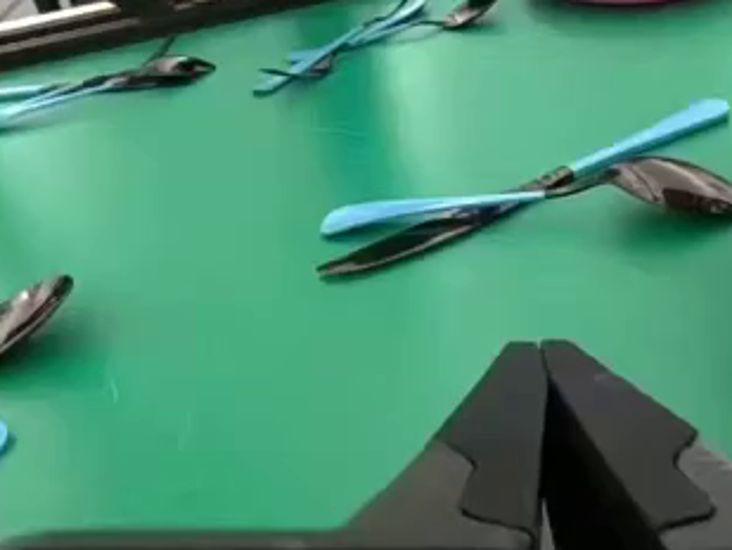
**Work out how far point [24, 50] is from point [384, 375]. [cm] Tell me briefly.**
57.5cm or so.

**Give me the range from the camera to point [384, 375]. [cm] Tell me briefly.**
Somewhere near 29.0cm.

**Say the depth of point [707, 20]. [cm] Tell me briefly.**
About 48.7cm.

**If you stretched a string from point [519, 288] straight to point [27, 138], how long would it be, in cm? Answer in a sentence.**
The distance is about 40.4cm.

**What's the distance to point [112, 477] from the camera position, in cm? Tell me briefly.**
Approximately 28.3cm.

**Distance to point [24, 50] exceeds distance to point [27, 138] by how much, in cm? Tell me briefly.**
Estimated 14.8cm.

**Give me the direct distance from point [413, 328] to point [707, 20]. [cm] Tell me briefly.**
Just about 33.9cm.

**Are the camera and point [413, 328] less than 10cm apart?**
no

